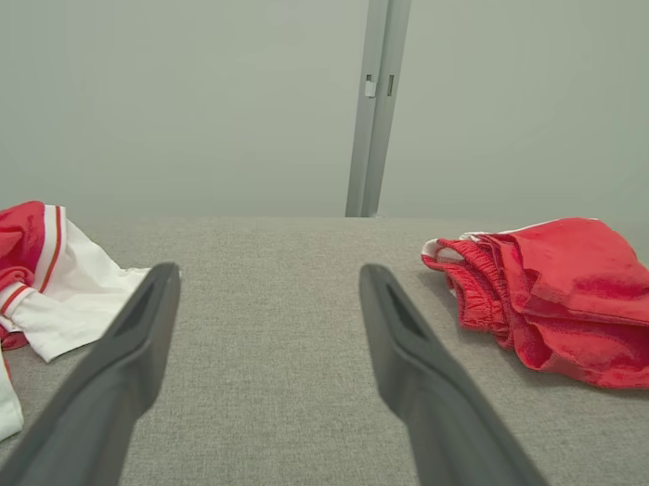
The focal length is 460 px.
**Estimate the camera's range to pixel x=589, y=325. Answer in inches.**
Approx. 13 in.

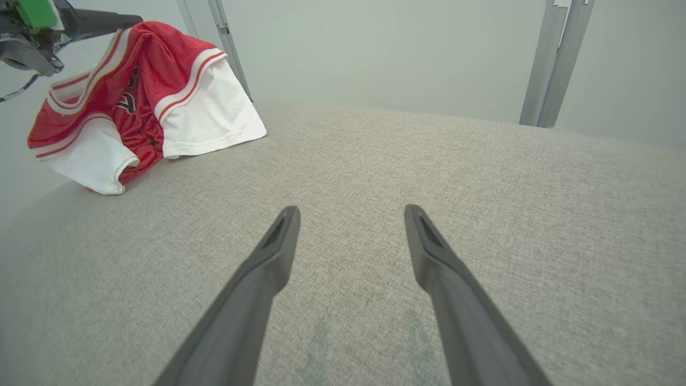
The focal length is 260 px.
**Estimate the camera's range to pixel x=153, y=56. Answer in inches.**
Approx. 13 in.

